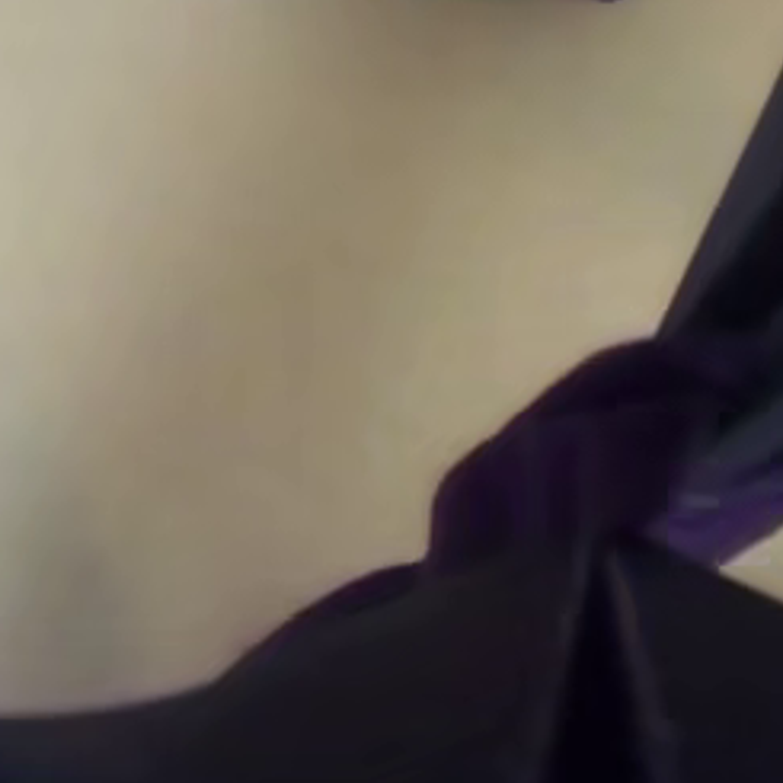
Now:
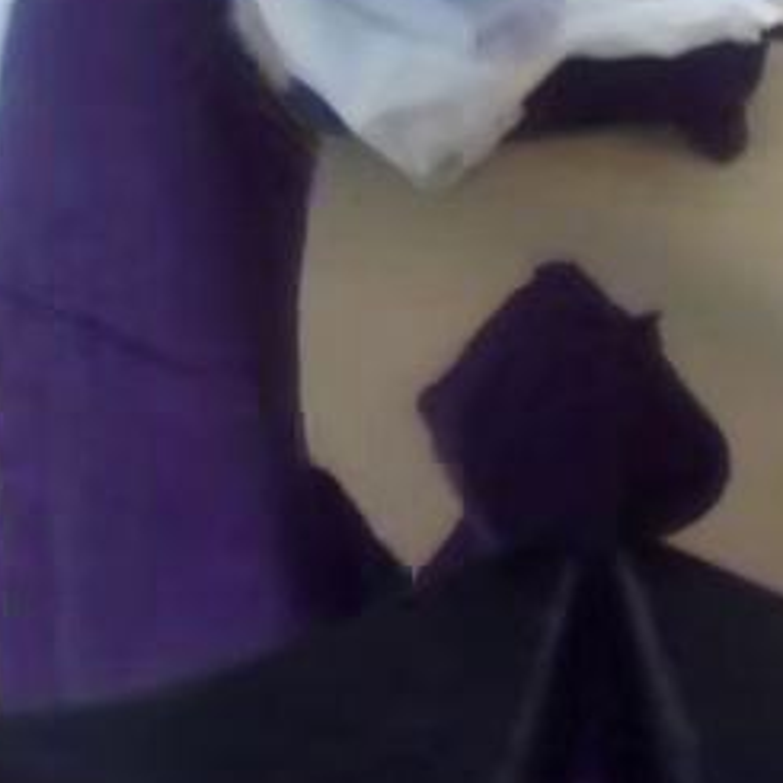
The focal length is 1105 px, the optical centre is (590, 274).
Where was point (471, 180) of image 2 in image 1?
out of view
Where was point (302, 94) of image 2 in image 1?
out of view
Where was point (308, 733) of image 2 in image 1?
on the gripper
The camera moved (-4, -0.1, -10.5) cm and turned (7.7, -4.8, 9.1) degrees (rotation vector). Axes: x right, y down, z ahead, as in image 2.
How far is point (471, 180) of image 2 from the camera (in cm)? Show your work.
Same point in image 1: out of view, so can't triangulate
Estimated depth ≈ 60.3 cm
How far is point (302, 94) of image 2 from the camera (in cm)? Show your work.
Same point in image 1: out of view, so can't triangulate
Estimated depth ≈ 64.1 cm
